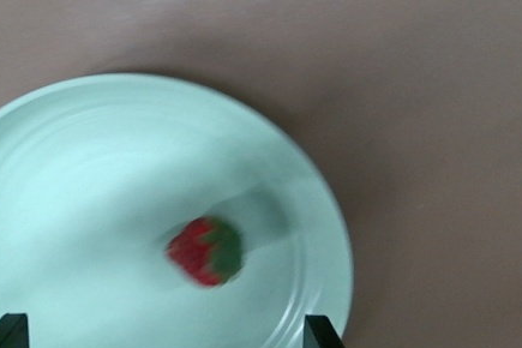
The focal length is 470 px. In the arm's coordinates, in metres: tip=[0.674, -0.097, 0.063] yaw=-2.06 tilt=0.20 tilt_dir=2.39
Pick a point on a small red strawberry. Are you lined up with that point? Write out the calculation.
Small red strawberry: at (208, 246)
Where the gripper would land: (179, 259)
Error right in the image ≈ 0.013 m
Error up in the image ≈ 0.009 m
Image right, in the arm's axes = (cos(yaw), sin(yaw)) = (cos(-2.06), sin(-2.06)) = (-0.470, -0.883)
Image up, in the arm's axes = (-sin(yaw), cos(yaw)) = (0.883, -0.470)
Move = error right · image right + error up · image up = 0.013 · (-0.470, -0.883) + 0.009 · (0.883, -0.470) = (0.002, -0.016) m
New position = tip + move = (0.674, -0.097) + (0.002, -0.016) = (0.676, -0.113) m
Distance to move = √(0.002² + (-0.016)²) = 0.016 m
Lined up (within 0.02 m)? 0.016 < 0.02, so yes
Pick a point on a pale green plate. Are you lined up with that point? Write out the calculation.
Pale green plate: at (55, 207)
Where the gripper would land: (179, 259)
Error right in the image ≈ -0.061 m
Error up in the image ≈ 0.017 m
Image right, in the arm's axes = (cos(yaw), sin(yaw)) = (cos(-2.06), sin(-2.06)) = (-0.470, -0.883)
Image up, in the arm's axes = (-sin(yaw), cos(yaw)) = (0.883, -0.470)
Move = error right · image right + error up · image up = -0.061 · (-0.470, -0.883) + 0.017 · (0.883, -0.470) = (0.044, 0.046) m
New position = tip + move = (0.674, -0.097) + (0.044, 0.046) = (0.718, -0.051) m
Distance to move = √(0.044² + 0.046²) = 0.064 m
Lined up (within 0.02 m)? 0.064 ≥ 0.02, so no
